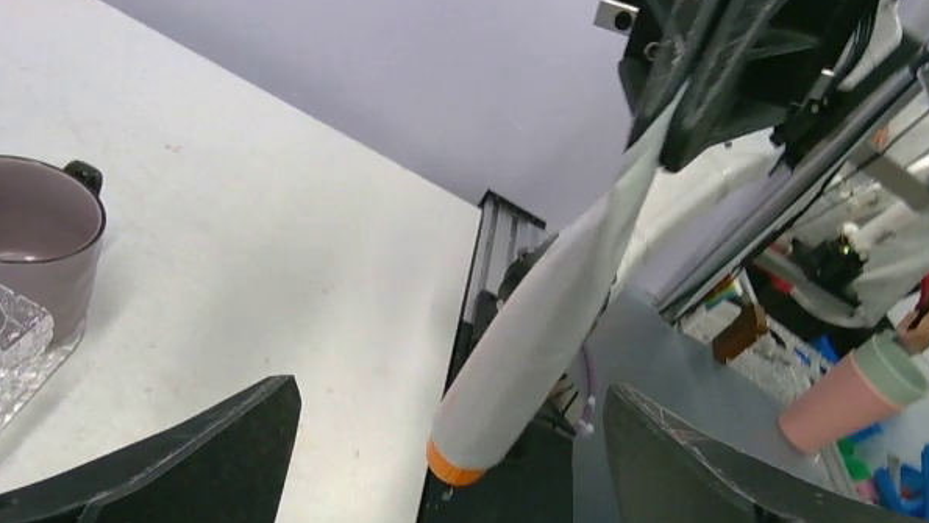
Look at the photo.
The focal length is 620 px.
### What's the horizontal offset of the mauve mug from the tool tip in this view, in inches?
left by 10.8

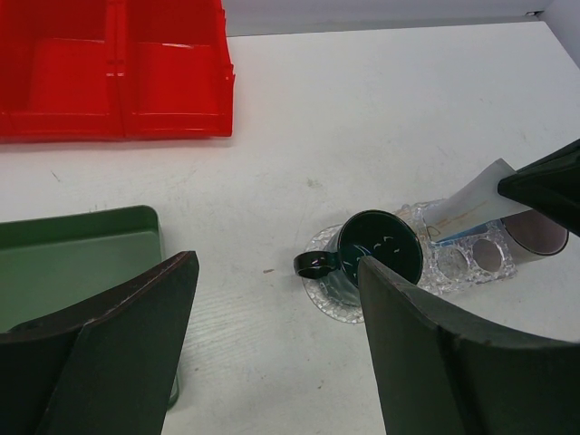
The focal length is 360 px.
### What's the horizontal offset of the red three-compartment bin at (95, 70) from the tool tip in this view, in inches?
left by 9.6

